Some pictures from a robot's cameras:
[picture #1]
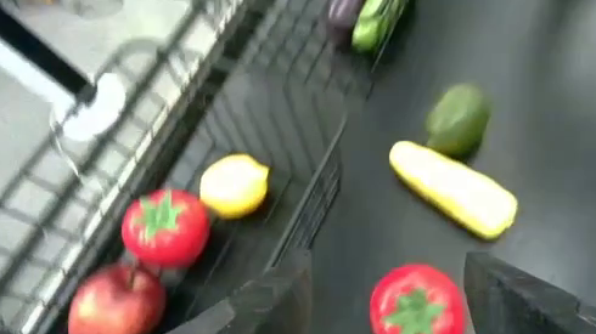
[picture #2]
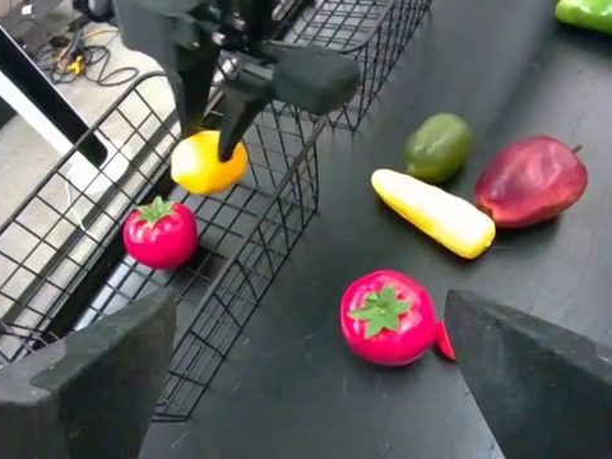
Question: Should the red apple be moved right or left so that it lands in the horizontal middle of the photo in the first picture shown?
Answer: right

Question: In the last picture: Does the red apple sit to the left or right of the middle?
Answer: right

